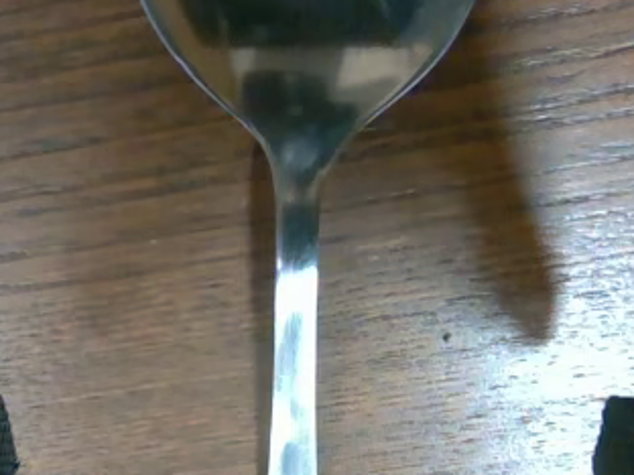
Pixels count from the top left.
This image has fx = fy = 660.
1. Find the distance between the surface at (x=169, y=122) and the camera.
About 8.9 centimetres.
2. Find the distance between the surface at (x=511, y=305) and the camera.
About 10.6 centimetres.
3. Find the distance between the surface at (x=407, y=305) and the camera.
About 10.5 centimetres.
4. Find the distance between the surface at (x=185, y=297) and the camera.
About 10.3 centimetres.
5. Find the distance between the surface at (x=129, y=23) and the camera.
About 8.2 centimetres.
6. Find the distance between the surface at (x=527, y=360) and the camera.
About 11.1 centimetres.
